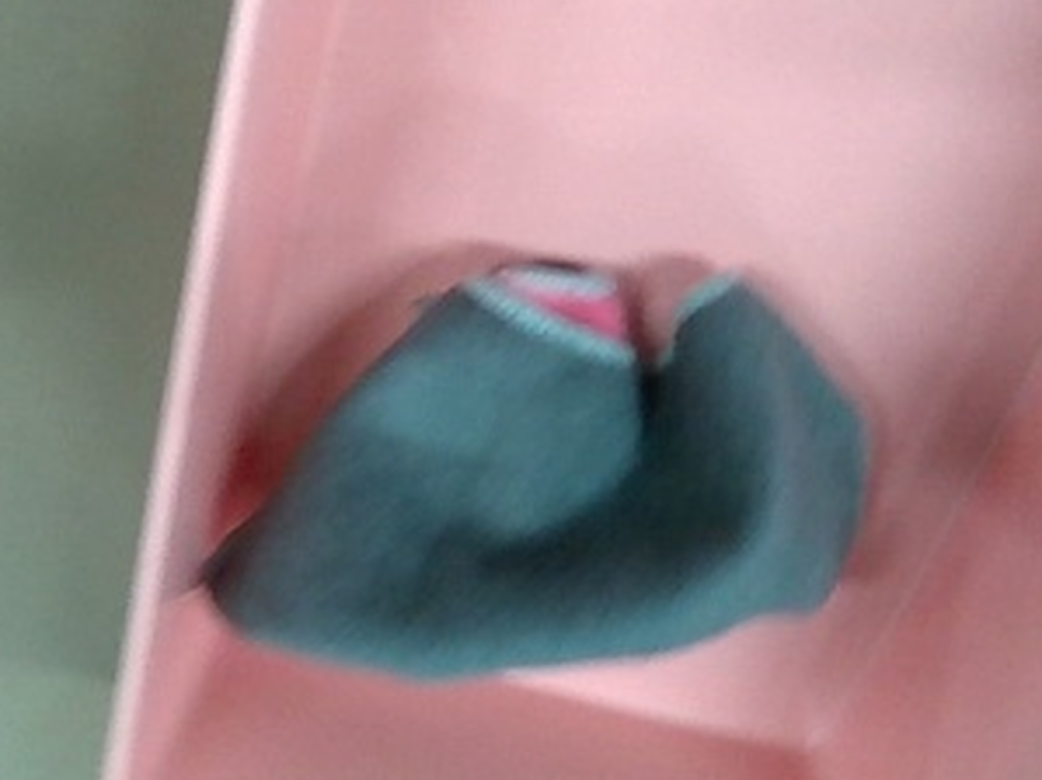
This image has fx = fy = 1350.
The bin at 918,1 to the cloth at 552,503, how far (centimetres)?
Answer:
16.3 centimetres.
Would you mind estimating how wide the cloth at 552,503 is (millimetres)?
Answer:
108 millimetres.
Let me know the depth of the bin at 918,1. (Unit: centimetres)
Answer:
34.3 centimetres.
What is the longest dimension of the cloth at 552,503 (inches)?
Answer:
6.9 inches.
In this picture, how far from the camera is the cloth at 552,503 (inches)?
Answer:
15.1 inches.
